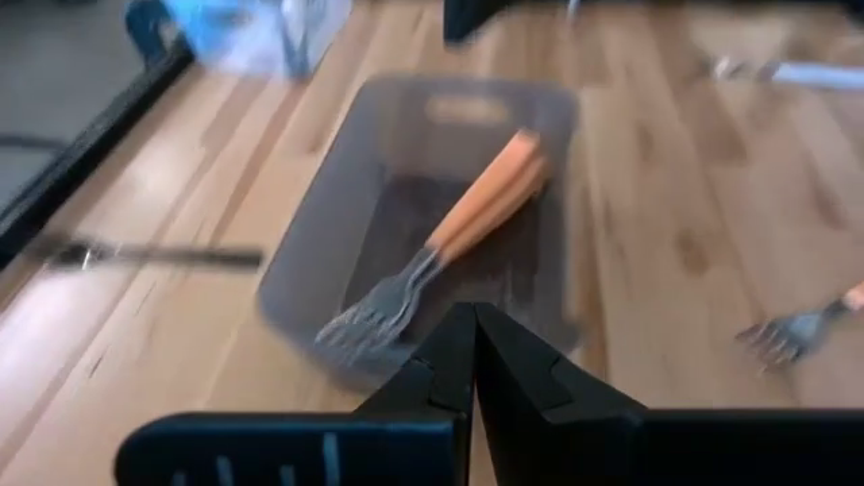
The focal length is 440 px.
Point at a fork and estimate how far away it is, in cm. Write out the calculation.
Position in the image: (787, 338)
Opposite edges: (801, 314), (815, 349)
Size in pixels = sqrt((815 - 801)^2 + (349 - 314)^2) = 38 px
Physical size: about 2.2 cm
Distance = focal length * physical size / size in pixels = 440 * 2.2 / 38 = 25.5 cm
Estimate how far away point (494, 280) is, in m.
0.285
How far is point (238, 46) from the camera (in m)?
0.427
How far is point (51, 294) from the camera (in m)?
0.286
